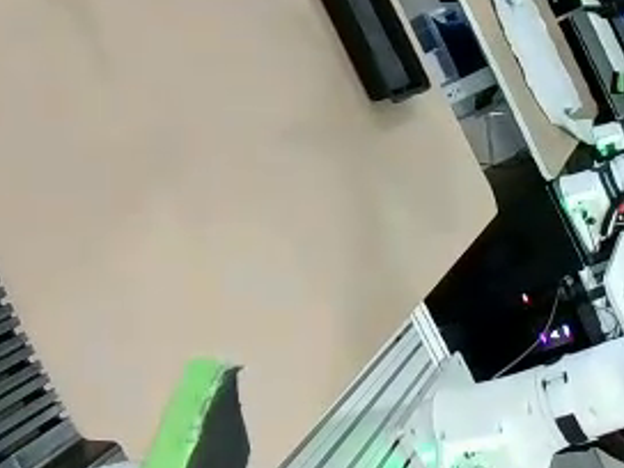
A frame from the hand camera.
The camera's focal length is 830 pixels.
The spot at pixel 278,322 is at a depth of 24.7in.
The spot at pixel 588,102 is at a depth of 106.6in.
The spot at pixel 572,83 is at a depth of 102.7in.
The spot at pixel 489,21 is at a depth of 80.4in.
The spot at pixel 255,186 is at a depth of 26.4in.
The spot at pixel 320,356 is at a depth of 25.9in.
